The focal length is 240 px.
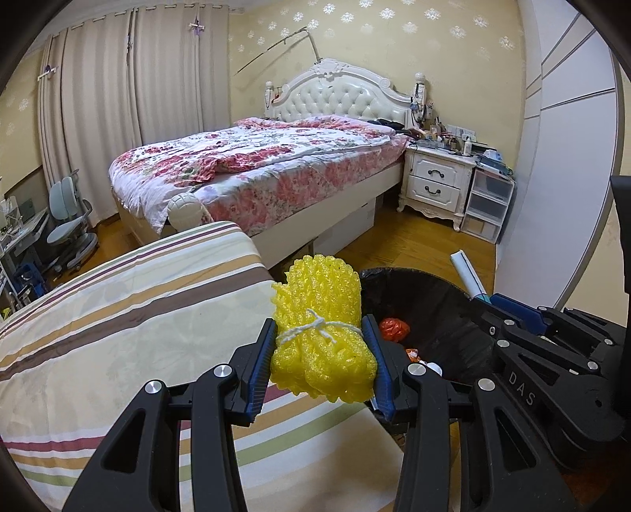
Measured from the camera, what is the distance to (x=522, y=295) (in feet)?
2.02

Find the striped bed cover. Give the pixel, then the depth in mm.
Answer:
(118, 315), 215 mm

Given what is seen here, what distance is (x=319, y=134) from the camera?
128.4cm

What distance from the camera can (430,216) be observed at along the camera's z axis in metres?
1.70

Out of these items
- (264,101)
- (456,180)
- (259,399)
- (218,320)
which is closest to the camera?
(259,399)

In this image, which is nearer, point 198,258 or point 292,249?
point 198,258

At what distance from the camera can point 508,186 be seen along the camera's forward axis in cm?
123.6

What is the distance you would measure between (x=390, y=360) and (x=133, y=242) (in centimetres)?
220.6

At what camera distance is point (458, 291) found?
1.145 ft

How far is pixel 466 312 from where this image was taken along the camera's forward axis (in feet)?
1.10

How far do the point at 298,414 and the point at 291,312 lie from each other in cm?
10.2

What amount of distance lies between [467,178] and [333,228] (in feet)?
3.43

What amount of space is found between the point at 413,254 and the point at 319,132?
0.97 metres

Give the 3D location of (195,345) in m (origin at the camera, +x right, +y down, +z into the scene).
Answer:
(-0.116, 0.076, 0.196)

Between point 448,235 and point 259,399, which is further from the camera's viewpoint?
point 448,235

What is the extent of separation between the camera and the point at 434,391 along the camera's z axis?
6.2cm

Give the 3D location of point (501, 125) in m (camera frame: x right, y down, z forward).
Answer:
(1.470, -1.122, 1.278)

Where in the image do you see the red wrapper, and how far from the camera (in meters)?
(393, 329), 0.383 meters

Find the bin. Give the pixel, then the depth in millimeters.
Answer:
(446, 299), 363 millimeters

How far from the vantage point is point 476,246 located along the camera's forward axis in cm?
146.2
